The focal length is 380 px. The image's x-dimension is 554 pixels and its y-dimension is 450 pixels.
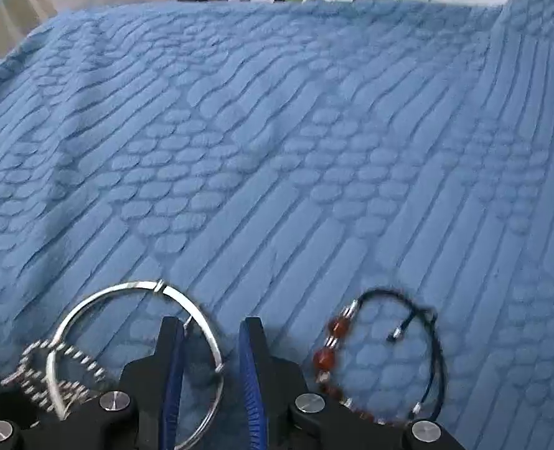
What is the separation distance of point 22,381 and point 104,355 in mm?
34

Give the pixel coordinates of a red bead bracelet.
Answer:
(381,363)

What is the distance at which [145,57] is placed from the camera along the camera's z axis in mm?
196

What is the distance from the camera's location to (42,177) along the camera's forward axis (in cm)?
15.6

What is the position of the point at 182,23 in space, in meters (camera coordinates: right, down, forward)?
(-0.054, -0.127, 0.211)

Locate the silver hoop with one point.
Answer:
(142,292)

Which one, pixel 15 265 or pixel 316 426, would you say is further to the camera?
pixel 15 265

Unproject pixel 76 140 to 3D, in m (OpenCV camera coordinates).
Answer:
(-0.097, -0.042, 0.166)

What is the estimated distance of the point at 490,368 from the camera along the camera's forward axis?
12.7cm

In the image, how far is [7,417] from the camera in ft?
0.286

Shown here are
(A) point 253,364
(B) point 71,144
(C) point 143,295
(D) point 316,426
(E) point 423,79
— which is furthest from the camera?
(E) point 423,79

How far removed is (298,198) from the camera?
15.8 centimetres

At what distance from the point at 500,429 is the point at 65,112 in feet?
0.828

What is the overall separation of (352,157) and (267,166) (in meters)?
0.038

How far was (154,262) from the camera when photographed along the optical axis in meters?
0.141

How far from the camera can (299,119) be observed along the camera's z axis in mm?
177

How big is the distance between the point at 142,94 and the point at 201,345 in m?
0.132

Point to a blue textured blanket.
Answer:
(272, 164)

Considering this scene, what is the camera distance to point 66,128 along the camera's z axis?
170 millimetres

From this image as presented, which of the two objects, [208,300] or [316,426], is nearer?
[316,426]
